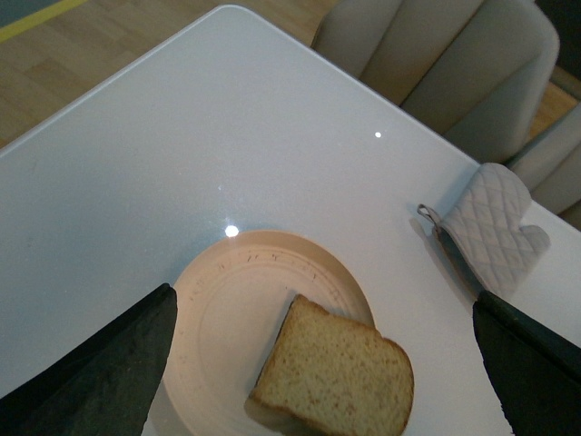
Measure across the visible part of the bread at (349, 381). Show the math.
Real size ~ 13.5 cm
Edge pixels: (274, 347), (410, 409)
Size in the image = sqrt((410 - 274)**2 + (409 - 347)**2) = 149 px
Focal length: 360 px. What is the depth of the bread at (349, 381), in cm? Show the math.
Depth = focal length * real size / size in the image = 360 * 13.5 / 149 = 32.6 cm
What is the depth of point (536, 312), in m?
0.515
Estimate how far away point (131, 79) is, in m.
0.486
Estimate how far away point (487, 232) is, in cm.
52.2
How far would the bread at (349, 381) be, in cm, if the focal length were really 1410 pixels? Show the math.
Depth = focal length * real size / size in the image = 1410 * 13.5 / 149 = 127.8 cm
